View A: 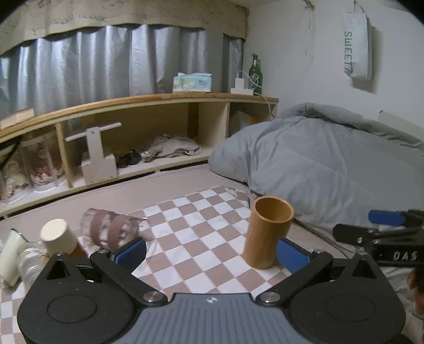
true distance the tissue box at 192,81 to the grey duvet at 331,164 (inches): 26.7
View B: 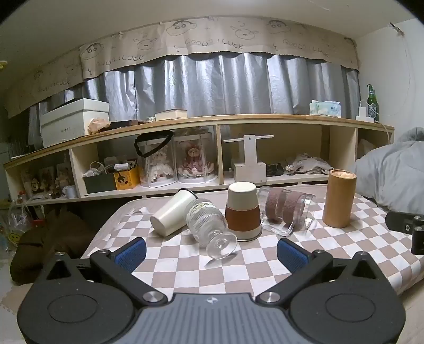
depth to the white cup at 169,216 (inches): 16.2
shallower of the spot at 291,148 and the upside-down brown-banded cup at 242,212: upside-down brown-banded cup at 242,212
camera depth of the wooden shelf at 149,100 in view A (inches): 24.6
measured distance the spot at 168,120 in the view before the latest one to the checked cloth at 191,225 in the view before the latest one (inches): 27.9
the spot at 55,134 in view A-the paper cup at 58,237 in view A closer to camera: paper cup at 58,237 in view A
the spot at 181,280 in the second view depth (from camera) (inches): 11.7
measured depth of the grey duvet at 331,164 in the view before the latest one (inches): 19.7
